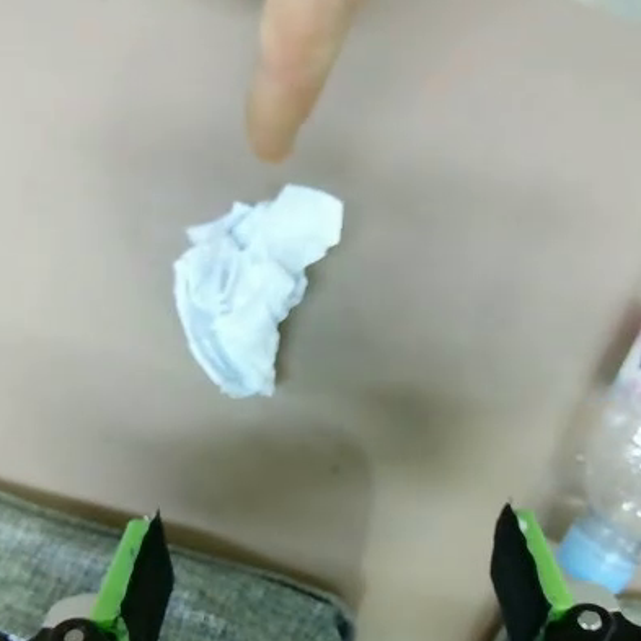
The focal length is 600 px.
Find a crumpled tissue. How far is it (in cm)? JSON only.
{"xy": [247, 286], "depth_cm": 17.5}
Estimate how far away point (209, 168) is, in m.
0.204
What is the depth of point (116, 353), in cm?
21.7
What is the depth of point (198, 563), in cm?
21.7
